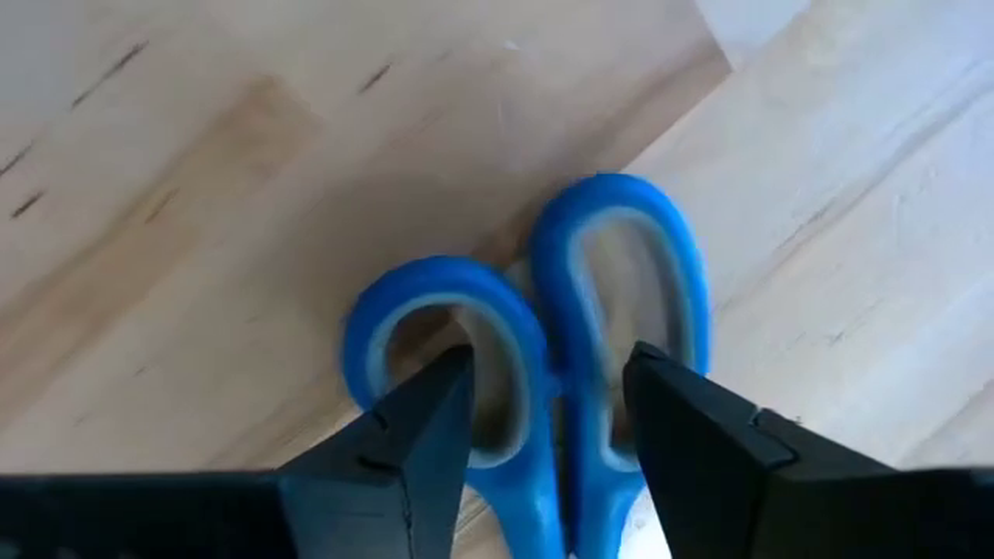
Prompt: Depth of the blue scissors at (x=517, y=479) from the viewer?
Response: Looks like 10.6 centimetres.

